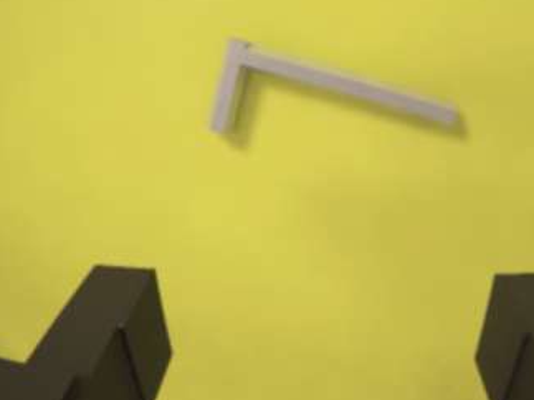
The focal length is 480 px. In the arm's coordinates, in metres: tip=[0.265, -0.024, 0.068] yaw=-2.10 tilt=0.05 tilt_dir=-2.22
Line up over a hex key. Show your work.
Hex key: at (318, 78)
Going straight down, the gripper lands at: (313, 134)
Offset right in the picture: about 0.001 m
Offset up in the picture: about 0.022 m
Picture right, in the arm's axes = (cos(yaw), sin(yaw)) = (cos(-2.10), sin(-2.10)) = (-0.505, -0.863)
Picture up, in the arm's axes = (-sin(yaw), cos(yaw)) = (0.863, -0.505)
Move = offset right * picture right + offset up * picture up = 0.001 * (-0.505, -0.863) + 0.022 * (0.863, -0.505) = (0.018, -0.012) m
Target = tip + move = (0.265, -0.024) + (0.018, -0.012) = (0.283, -0.036) m
Length of the move = sqrt(0.018^2 + (-0.012)^2) = 0.022 m
Lined up to begin with (within 0.02 m)? 0.022 >= 0.02, so no
